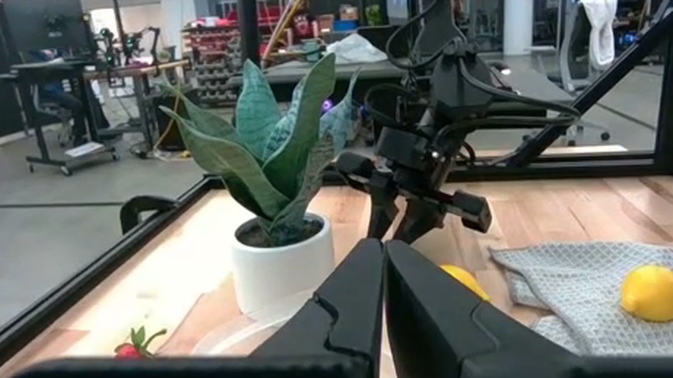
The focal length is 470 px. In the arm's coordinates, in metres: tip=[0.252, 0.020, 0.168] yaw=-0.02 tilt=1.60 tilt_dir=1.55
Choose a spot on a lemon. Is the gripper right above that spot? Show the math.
Lemon: pixel (653, 291)
Going straight down, the gripper lands: below the picture
Error right in the picture ≈ 0.214 m
Error up in the picture ≈ 0.212 m
Picture right, in the arm's axes = (cos(yaw), sin(yaw)) = (cos(-0.02), sin(-0.02)) = (1.000, -0.020)
Picture up, in the arm's axes = (-sin(yaw), cos(yaw)) = (0.020, 1.000)
Move = error right · picture right + error up · picture up = 0.214 · (1.000, -0.020) + 0.212 · (0.020, 1.000) = (0.218, 0.208) m
New position = tip + move = (0.252, 0.020) + (0.218, 0.208) = (0.470, 0.228) m
Length of the move = √(0.218² + 0.208²) = 0.301 m
Lined up (within 0.02 m)? 0.301 ≥ 0.02, so no
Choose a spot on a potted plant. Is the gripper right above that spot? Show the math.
Potted plant: pixel (270, 155)
Going straight down, the gripper lands: below the picture
Error right in the picture ≈ -0.074 m
Error up in the picture ≈ 0.285 m
Picture right, in the arm's axes = (cos(yaw), sin(yaw)) = (cos(-0.02), sin(-0.02)) = (1.000, -0.020)
Picture up, in the arm's axes = (-sin(yaw), cos(yaw)) = (0.020, 1.000)
Move = error right · picture right + error up · picture up = -0.074 · (1.000, -0.020) + 0.285 · (0.020, 1.000) = (-0.068, 0.286) m
New position = tip + move = (0.252, 0.020) + (-0.068, 0.286) = (0.184, 0.306) m
Length of the move = √((-0.068)² + 0.286²) = 0.294 m
Lined up (within 0.02 m)? 0.294 ≥ 0.02, so no
